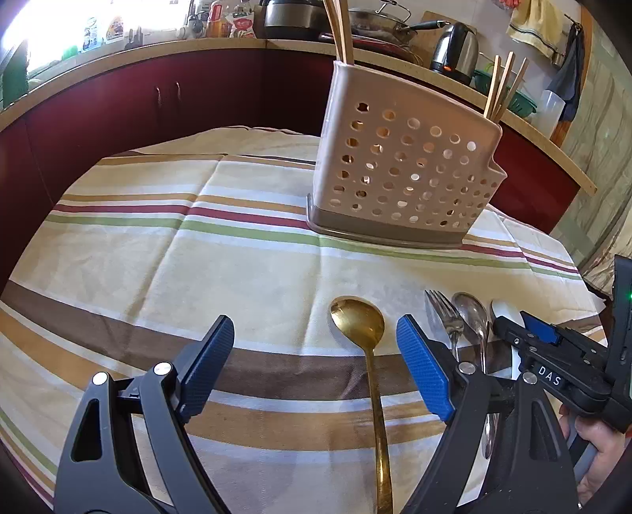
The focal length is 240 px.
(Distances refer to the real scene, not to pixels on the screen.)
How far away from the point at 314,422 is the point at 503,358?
7.00 inches

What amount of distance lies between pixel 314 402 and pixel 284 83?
88.6cm

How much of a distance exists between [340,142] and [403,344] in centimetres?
13.8

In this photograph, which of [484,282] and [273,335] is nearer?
[273,335]

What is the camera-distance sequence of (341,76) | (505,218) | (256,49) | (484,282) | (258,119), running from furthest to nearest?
(258,119)
(256,49)
(505,218)
(484,282)
(341,76)

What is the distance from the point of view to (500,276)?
0.234 m

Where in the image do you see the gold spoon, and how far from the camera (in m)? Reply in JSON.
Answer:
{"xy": [357, 320], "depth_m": 0.160}

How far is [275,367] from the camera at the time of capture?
0.137 meters

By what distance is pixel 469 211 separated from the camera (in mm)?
210

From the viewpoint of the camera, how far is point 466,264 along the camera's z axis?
23.4 centimetres

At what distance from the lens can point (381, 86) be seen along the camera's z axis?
125 mm

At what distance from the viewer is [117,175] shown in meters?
0.236

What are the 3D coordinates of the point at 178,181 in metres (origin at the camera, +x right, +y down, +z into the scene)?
(-0.160, -0.086, 0.241)

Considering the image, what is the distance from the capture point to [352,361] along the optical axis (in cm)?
14.8

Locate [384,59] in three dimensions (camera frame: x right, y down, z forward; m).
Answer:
(0.182, -0.518, 0.471)

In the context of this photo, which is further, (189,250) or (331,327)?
(189,250)

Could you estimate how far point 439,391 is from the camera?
0.068m

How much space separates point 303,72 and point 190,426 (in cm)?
86.5
